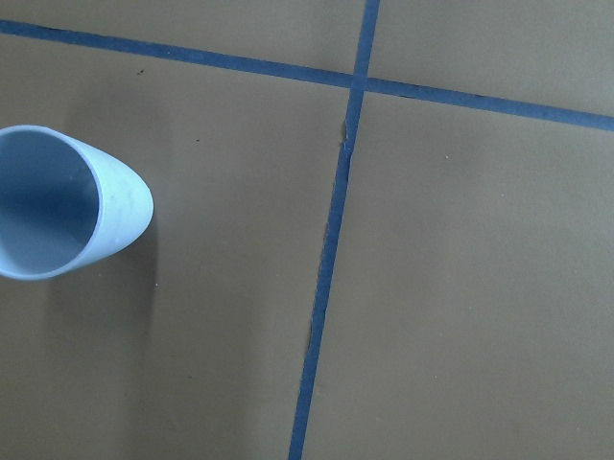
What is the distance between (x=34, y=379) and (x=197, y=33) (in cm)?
28.7

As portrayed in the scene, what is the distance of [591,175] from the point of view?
1.065 feet

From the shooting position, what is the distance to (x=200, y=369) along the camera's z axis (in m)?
0.333

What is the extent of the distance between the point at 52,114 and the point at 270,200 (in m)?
0.174

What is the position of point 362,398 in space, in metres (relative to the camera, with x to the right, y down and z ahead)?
(0.040, 0.127, 0.331)

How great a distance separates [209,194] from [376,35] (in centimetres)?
16.8

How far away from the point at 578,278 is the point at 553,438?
4.78 inches

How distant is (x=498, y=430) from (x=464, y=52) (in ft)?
0.923

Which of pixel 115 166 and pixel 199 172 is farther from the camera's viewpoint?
pixel 199 172

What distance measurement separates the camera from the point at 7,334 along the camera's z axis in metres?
0.334

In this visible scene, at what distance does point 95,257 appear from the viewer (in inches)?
9.70

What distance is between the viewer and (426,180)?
0.326 metres

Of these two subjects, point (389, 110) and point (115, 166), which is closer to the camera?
point (115, 166)

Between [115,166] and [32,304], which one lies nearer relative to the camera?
[115,166]

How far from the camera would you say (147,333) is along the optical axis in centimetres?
33.2

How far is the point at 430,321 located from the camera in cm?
32.9

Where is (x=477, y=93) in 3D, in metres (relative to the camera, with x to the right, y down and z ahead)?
(0.123, -0.099, 0.324)

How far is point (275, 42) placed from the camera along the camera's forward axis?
1.064 ft

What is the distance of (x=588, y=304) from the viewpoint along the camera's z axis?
0.327 metres

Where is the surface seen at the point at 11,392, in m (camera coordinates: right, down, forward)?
(-0.225, 0.125, 0.335)

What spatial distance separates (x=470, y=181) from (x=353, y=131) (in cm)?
9.3
